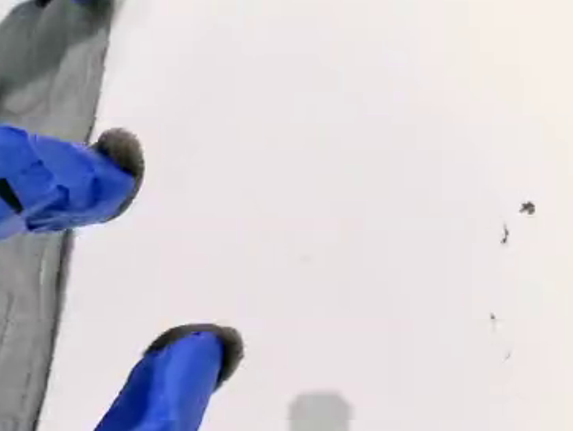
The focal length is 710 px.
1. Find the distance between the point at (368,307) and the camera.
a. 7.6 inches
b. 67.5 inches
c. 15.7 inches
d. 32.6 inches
a.
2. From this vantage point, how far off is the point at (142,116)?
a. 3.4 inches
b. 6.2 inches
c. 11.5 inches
c.
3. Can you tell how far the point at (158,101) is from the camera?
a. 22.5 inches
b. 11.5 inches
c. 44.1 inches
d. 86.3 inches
b.
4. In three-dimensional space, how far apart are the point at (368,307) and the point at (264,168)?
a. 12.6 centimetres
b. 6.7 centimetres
b.
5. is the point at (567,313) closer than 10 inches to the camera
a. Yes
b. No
a.
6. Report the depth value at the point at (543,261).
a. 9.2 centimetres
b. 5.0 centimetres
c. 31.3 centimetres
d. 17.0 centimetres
d.
